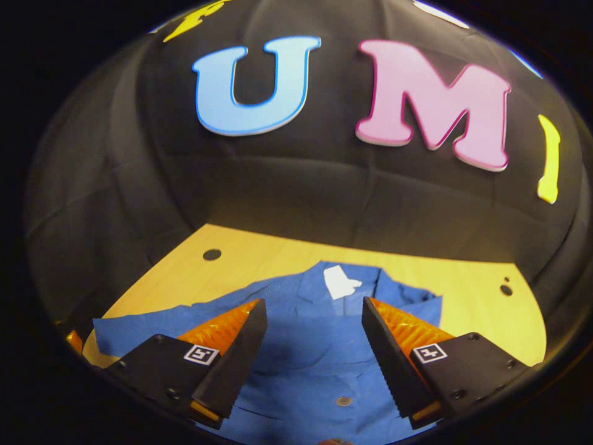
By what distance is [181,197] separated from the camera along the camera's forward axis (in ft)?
1.841

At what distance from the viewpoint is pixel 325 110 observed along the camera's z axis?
0.336 meters

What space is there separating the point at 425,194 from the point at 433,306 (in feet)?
0.937

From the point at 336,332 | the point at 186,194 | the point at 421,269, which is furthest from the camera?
the point at 186,194

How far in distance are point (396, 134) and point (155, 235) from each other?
731mm

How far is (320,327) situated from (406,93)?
1.745 ft

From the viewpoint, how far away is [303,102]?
0.334 m

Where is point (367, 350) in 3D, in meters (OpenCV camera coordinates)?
(0.111, 0.235, 0.239)

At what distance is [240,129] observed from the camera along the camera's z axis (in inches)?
15.50

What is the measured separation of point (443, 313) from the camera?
0.296m

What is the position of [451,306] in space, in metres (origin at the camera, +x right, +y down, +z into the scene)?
(0.354, 0.219, 0.306)

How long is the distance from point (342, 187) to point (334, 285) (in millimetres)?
249

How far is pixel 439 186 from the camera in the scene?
1.147 ft

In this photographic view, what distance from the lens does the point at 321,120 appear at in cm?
35.1

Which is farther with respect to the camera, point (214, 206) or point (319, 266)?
point (214, 206)

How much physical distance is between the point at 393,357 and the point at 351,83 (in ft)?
1.486

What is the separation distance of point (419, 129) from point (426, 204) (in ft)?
0.651

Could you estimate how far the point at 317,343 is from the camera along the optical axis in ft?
0.861

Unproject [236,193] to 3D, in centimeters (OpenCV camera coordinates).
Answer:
(-16.5, -9.0, 52.0)

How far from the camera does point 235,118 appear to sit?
37.8 cm

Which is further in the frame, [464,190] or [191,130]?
[191,130]

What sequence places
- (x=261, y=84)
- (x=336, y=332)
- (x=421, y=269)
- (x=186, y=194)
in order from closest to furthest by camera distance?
(x=336, y=332)
(x=261, y=84)
(x=421, y=269)
(x=186, y=194)
